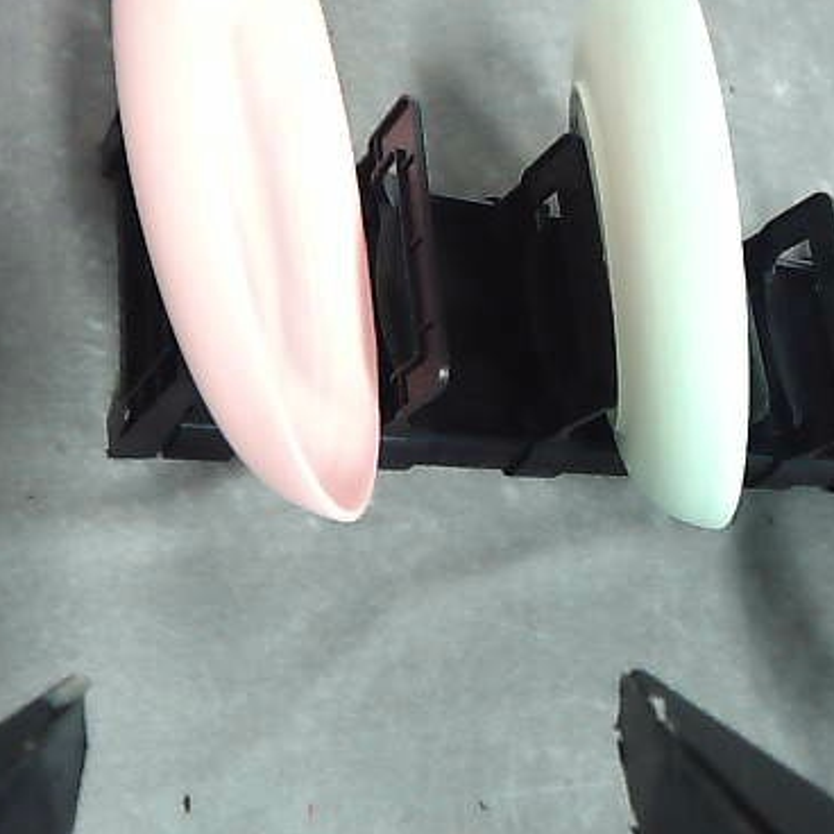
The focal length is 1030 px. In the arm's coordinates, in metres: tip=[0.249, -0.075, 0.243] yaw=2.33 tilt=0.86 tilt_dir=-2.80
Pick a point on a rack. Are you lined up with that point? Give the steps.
Rack: at (565, 347)
Spot straight below the gripper: (44, 827)
Offset right in the picture ≈ 0.169 m
Offset up in the picture ≈ 0.176 m
Picture right, in the arm's axes = (cos(yaw), sin(yaw)) = (cos(2.33), sin(2.33)) = (-0.688, 0.725)
Picture up, in the arm's axes = (-sin(yaw), cos(yaw)) = (-0.725, -0.688)
Move = offset right × picture right + offset up × picture up = 0.169 × (-0.688, 0.725) + 0.176 × (-0.725, -0.688) = (-0.244, 0.001) m
New position = tip + move = (0.249, -0.075) + (-0.244, 0.001) = (0.005, -0.074) m
Distance to move = √((-0.244)² + 0.001²) = 0.244 m
Lined up (within 0.02 m)? 0.244 ≥ 0.02, so no
